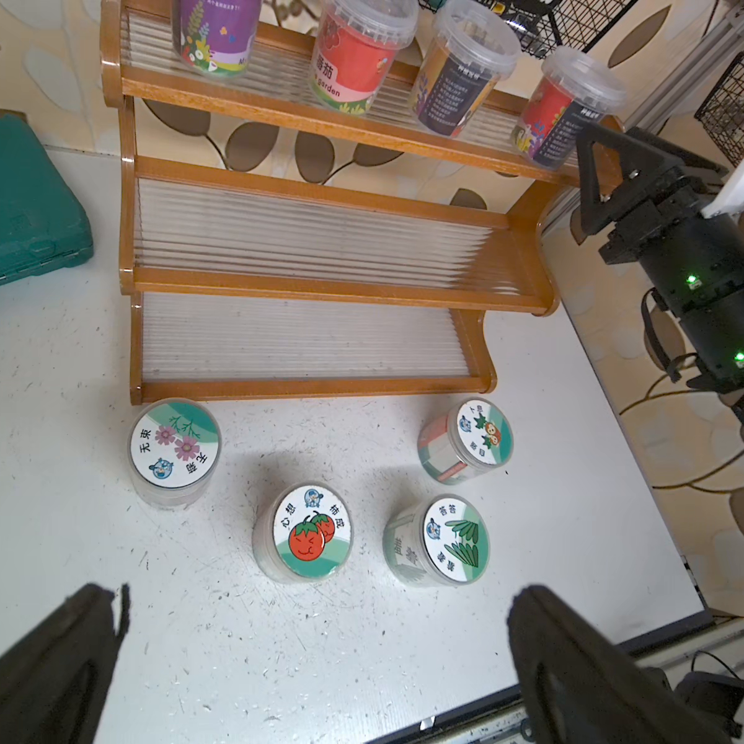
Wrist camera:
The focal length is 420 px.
The lateral correction needed for the flower-lid jar is to the left.
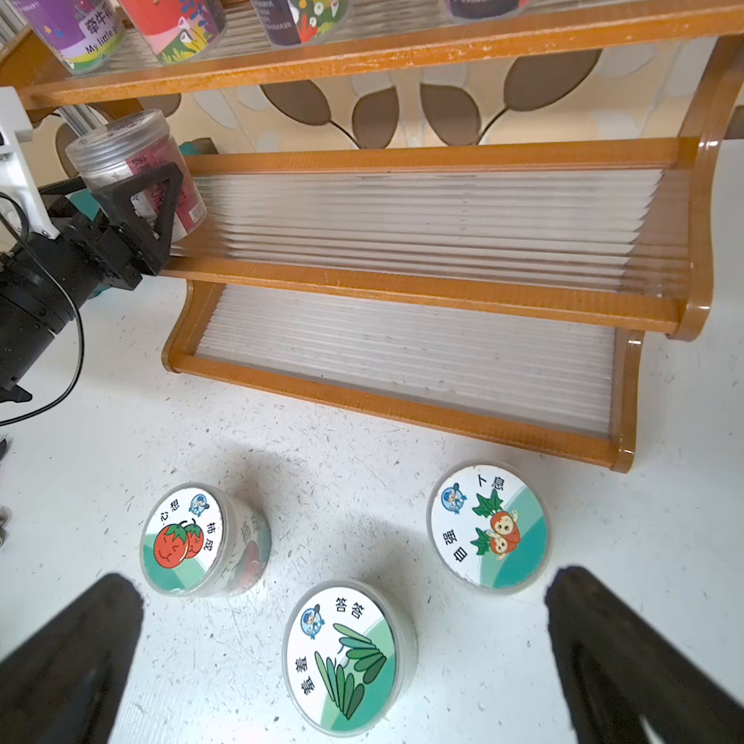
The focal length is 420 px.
The lateral correction needed for the upright seed container @ (126, 155) is to the left.
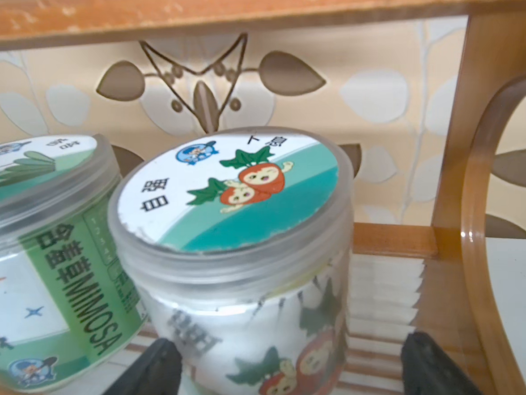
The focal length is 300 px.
The lateral correction needed for the green-labelled MIMOSA jar @ (3, 247) is to the left.
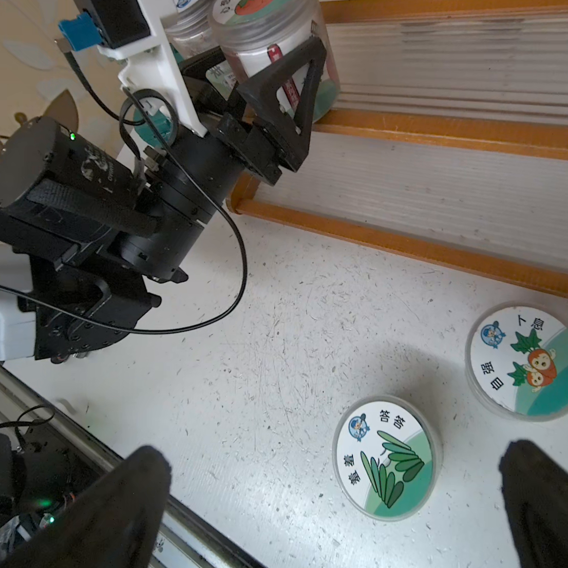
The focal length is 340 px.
The lateral correction needed for the carrot-lid jar @ (526, 361) is to the right.
